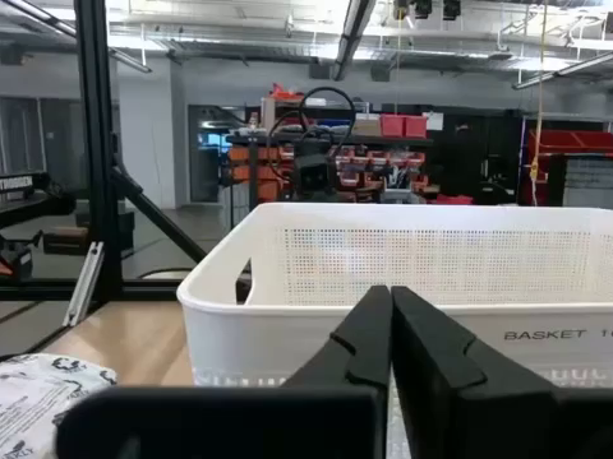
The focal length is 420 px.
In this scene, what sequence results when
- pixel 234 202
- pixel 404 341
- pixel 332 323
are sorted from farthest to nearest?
pixel 234 202, pixel 332 323, pixel 404 341

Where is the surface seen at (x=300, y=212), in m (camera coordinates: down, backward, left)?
(-0.016, -0.387, 0.004)

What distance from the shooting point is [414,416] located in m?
0.076

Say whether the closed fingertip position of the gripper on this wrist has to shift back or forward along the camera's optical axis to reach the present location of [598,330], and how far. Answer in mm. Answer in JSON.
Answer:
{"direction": "forward", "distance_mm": 23}

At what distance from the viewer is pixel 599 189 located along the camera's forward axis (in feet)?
7.060

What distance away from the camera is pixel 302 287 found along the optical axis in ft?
1.285

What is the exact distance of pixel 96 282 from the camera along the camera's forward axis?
763 millimetres

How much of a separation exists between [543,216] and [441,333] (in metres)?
0.376

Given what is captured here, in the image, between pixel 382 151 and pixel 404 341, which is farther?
pixel 382 151

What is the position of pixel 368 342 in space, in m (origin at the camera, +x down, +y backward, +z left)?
(0.019, -0.070, -0.011)

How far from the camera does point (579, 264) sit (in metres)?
0.390

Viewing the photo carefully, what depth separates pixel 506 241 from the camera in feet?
1.272

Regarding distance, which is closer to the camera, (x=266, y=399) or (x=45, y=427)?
(x=266, y=399)

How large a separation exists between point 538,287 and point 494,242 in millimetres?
67

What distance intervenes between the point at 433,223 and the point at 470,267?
0.058 m

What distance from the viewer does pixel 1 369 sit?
442 mm

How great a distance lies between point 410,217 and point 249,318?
0.282 meters

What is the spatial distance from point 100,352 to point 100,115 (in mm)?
389

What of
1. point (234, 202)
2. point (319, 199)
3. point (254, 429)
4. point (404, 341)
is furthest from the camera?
point (234, 202)

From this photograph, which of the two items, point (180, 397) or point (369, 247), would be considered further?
point (369, 247)

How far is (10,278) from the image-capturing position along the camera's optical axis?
84.5 cm

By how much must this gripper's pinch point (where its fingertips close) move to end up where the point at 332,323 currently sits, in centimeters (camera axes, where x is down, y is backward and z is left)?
(1.2, -2.7, 1.3)

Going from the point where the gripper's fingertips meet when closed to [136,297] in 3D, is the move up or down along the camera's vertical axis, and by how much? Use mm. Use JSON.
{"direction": "down", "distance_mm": 109}

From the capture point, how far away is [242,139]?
8.426 ft

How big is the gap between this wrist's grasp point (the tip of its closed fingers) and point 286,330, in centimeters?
4.2

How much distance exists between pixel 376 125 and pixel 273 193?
0.786m

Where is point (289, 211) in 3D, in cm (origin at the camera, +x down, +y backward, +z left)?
(-1.7, -38.6, 1.5)
